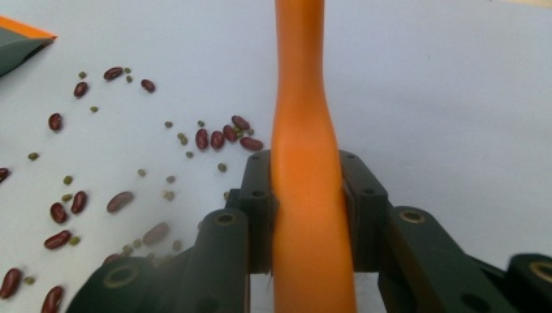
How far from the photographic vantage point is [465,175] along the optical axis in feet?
0.542

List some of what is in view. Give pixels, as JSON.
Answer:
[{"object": "handle", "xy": [306, 162]}]

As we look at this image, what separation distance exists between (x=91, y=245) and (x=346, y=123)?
17.7cm

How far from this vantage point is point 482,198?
158 mm

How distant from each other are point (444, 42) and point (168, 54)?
22.6 centimetres

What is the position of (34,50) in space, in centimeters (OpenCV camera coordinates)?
(-22.8, -10.0, 26.5)

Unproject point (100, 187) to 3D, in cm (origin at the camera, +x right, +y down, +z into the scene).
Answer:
(-11.7, 2.1, 18.8)

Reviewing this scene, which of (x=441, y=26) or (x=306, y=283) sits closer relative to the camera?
(x=306, y=283)

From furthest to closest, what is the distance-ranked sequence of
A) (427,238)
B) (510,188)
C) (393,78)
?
(393,78)
(510,188)
(427,238)

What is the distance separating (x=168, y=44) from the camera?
0.252 metres

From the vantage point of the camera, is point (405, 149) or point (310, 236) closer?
point (310, 236)

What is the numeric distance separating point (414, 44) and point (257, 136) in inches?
5.65

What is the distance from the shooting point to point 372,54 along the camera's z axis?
21.9 centimetres

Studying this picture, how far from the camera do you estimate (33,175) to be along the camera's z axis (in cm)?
19.9

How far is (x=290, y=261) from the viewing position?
0.073m

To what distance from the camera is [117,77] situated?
23.9cm

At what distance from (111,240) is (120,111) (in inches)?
4.00

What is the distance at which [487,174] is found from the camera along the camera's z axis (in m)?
0.164
